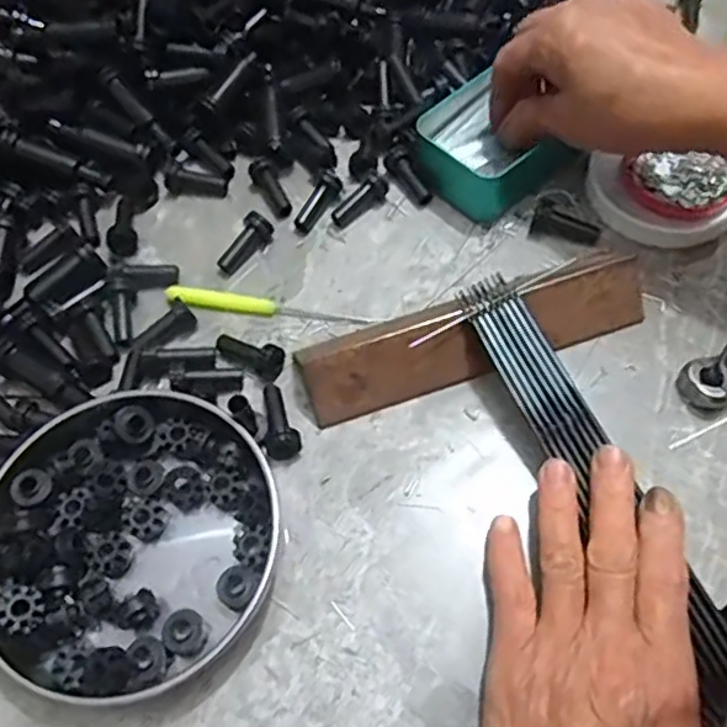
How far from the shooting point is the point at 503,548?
0.31 m

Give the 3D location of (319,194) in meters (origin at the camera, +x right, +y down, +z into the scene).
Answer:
(-0.026, -0.101, 0.425)

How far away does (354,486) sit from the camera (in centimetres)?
34.1

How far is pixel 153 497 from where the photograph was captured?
0.34m

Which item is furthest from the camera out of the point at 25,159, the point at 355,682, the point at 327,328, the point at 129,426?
the point at 25,159

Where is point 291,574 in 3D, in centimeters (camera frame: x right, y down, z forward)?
(-3.4, 9.9, 32.2)

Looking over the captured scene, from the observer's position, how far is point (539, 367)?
0.34 meters

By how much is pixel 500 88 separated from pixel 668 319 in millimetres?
159

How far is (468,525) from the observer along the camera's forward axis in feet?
1.08

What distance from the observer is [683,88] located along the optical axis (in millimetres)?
325

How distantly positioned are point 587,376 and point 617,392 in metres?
0.02

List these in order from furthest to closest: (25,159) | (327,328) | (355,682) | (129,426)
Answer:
1. (25,159)
2. (327,328)
3. (129,426)
4. (355,682)

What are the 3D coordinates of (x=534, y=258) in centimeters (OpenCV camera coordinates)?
(9.8, -6.0, 40.6)

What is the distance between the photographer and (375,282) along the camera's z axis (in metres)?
0.41

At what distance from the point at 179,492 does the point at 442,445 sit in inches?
5.18

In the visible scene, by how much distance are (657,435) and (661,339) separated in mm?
57

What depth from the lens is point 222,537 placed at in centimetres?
32.9

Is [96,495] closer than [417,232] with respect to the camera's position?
Yes

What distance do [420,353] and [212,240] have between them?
162mm

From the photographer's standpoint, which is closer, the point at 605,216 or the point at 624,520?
the point at 624,520

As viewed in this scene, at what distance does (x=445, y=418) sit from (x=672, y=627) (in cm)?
14.0

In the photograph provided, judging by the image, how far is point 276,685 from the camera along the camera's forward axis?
0.974 feet

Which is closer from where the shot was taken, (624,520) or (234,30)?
(624,520)
